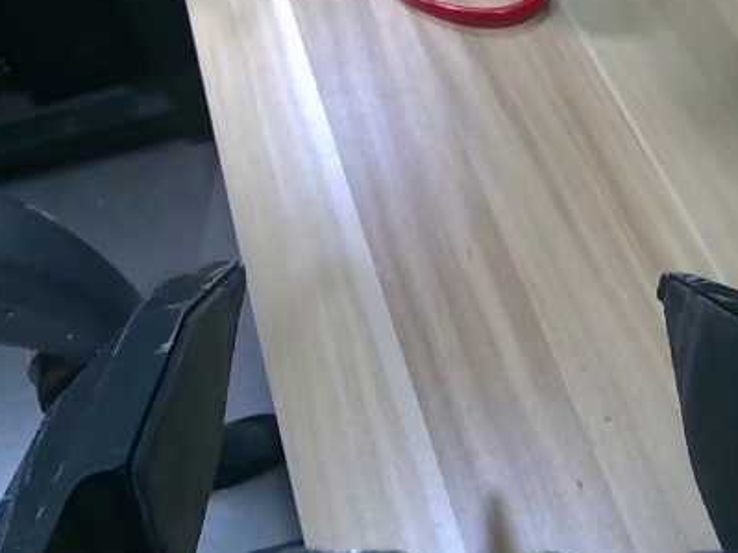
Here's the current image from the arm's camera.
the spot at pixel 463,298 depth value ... 30.9 cm
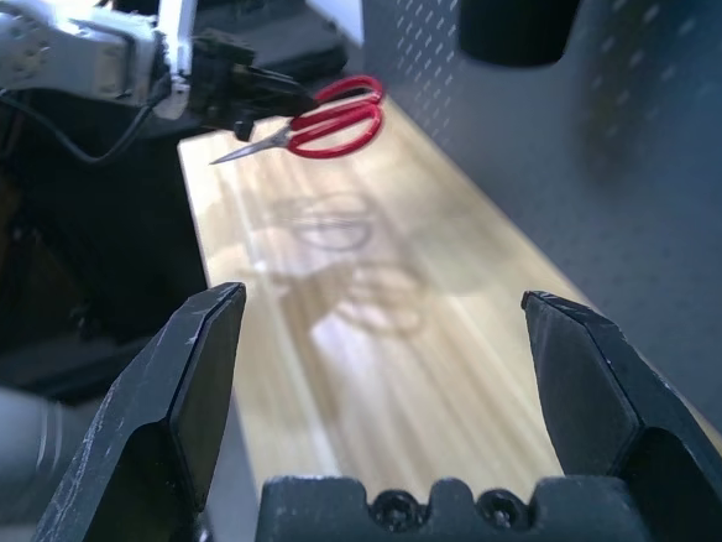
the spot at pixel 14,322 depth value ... 127.6 cm
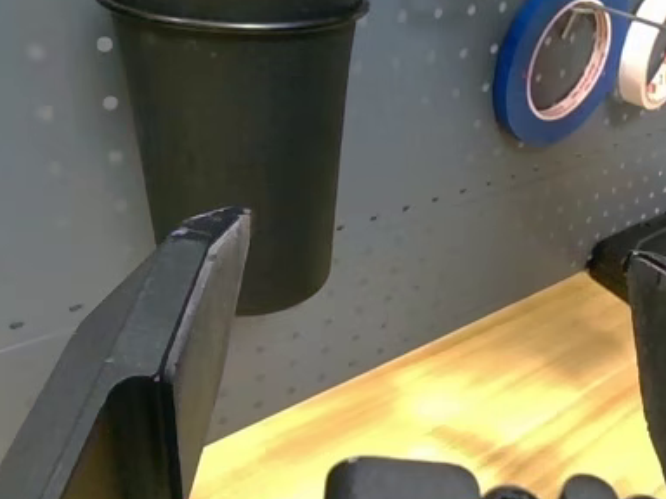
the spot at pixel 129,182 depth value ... 30.0 cm
